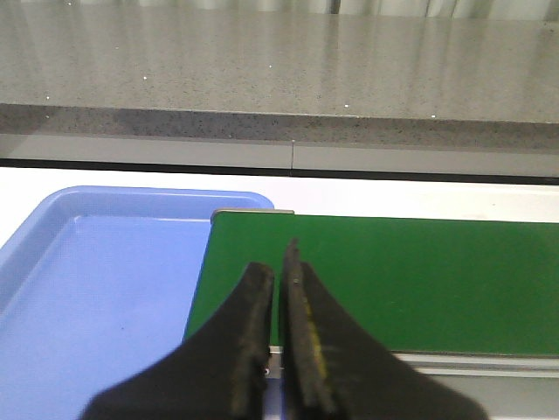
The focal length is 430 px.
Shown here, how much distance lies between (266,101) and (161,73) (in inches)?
7.66

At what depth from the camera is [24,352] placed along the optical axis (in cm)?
36.0

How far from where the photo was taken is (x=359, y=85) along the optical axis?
0.651 metres

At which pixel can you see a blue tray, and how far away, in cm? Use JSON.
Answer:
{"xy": [96, 290], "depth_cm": 42.1}

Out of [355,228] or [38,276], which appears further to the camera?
[38,276]

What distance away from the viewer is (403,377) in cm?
6.6

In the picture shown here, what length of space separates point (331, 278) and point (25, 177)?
1.539 feet

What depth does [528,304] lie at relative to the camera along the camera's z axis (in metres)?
0.327

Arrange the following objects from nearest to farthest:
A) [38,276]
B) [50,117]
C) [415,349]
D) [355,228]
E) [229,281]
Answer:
1. [415,349]
2. [229,281]
3. [355,228]
4. [38,276]
5. [50,117]

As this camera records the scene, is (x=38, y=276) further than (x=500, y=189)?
No

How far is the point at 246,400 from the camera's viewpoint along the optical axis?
0.203 ft

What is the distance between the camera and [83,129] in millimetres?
581

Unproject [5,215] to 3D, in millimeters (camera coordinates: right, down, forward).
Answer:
(-327, 30, 515)

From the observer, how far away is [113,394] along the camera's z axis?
59mm

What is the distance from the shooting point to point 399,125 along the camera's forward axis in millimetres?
557

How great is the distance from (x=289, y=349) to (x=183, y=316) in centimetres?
33.3

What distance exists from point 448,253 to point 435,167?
24.4 centimetres

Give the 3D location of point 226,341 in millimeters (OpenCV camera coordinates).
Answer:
(-9, 26, 76)
